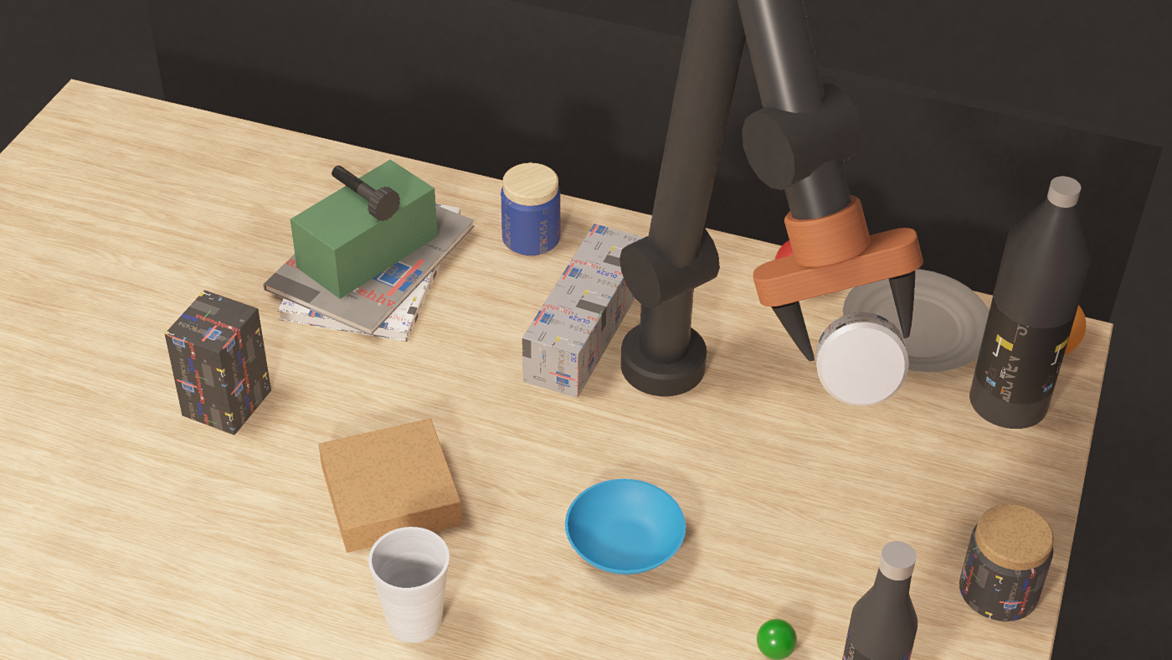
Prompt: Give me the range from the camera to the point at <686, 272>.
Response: ~6.1 feet

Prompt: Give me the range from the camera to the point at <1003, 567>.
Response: ~5.5 feet

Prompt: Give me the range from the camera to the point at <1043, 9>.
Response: ~13.1 feet

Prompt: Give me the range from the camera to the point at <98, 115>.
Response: ~7.6 feet

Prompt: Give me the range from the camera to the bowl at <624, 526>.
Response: ~6.0 feet

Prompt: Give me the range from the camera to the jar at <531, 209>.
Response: ~6.8 feet

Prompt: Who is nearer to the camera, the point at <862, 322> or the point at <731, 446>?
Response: the point at <862, 322>

